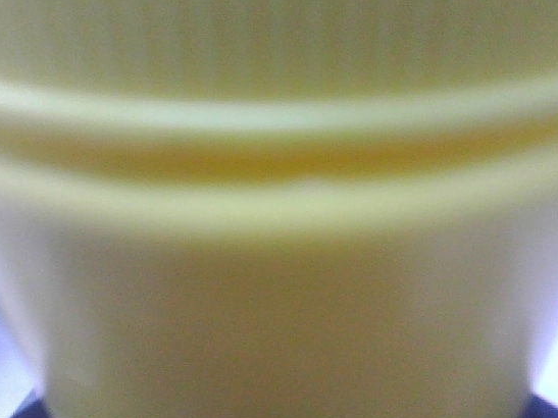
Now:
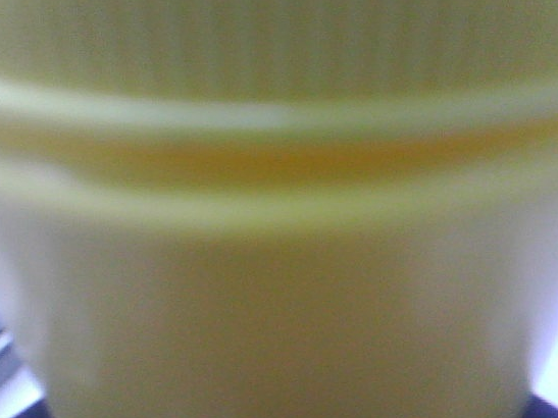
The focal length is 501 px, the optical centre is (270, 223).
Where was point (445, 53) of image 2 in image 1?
[493, 46]
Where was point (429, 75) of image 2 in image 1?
[476, 68]
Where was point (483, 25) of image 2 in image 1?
[534, 22]
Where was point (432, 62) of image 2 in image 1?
[479, 55]
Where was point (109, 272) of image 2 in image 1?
[167, 263]
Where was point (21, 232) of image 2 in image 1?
[67, 214]
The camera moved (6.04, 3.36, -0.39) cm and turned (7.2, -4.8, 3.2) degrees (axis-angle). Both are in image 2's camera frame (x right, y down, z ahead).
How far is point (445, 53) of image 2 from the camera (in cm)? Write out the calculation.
Match in image 1: (493, 46)
Lens distortion: small
With the camera's turn undone = (493, 46) rotated by (-7.2, 4.8, -3.2) degrees = (527, 95)
Parallax in x = 527 - 445 = 82 px
Pixels from centre = 527 - 270 = 257 px
Depth = (focal length * move right - pixels from centre * move ahead) / parallax = (501 * 6.04 - 257 * (-0.39)) / 82 = (3026.04 - (-100.23)) / 82 = 3126.27 / 82 = 38.1 cm
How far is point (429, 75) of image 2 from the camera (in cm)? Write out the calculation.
Match in image 1: (476, 68)
Lens distortion: small
With the camera's turn undone = (476, 68) rotated by (-7.2, 4.8, -3.2) degrees = (512, 118)
Parallax in x = 512 - 429 = 83 px
Pixels from centre = 512 - 270 = 242 px
Depth = (focal length * move right - pixels from centre * move ahead) / parallax = (501 * 6.04 - 242 * (-0.39)) / 83 = (3026.04 - (-94.38)) / 83 = 3120.42 / 83 = 37.6 cm
